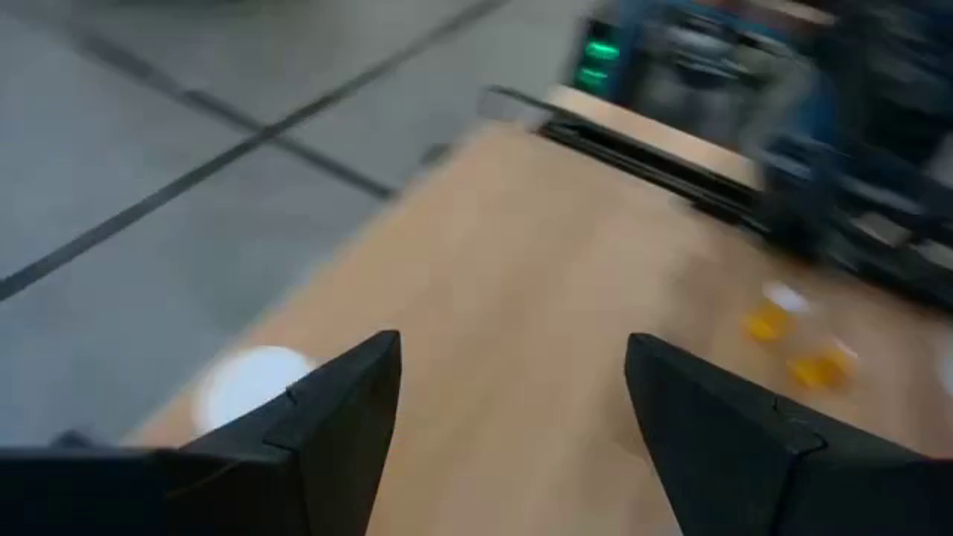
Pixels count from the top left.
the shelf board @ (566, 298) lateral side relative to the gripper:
Right
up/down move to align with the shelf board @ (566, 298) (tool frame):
6.0 in down
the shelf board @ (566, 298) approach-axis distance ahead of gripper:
15.5 in
